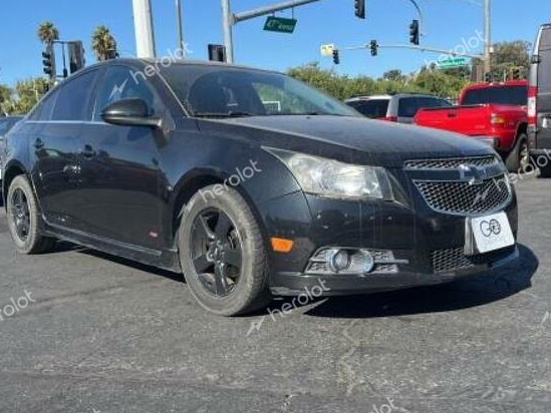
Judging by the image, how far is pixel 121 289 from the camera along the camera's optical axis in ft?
15.2

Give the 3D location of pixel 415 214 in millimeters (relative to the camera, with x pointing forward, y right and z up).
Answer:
(3416, 698, -38)

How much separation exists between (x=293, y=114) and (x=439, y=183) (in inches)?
49.1

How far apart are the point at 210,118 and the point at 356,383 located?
1926 mm

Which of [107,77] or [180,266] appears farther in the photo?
[107,77]

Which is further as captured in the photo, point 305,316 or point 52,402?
point 305,316

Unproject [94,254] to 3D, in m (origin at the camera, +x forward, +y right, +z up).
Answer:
(5.95, -1.55, -0.41)

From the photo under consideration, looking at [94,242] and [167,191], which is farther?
[94,242]

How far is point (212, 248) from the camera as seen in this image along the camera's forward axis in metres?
3.88

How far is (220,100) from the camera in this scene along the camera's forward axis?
4409 millimetres

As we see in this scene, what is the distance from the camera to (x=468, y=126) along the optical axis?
36.2 feet

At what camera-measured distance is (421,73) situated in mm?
78663

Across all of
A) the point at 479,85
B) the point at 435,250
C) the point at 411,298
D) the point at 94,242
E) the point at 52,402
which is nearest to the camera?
the point at 52,402

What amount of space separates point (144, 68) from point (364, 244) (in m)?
2.10

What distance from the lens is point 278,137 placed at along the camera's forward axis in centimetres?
363

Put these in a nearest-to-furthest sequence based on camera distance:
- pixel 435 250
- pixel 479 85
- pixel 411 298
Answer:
pixel 435 250 → pixel 411 298 → pixel 479 85

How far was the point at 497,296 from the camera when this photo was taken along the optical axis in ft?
13.5

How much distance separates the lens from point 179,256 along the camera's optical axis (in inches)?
161

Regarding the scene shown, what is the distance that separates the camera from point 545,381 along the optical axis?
2860 mm

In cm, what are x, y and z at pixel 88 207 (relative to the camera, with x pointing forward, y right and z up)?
(488, -132, 0)

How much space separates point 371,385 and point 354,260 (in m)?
0.73

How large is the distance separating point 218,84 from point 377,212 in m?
1.71

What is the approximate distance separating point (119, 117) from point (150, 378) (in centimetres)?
179
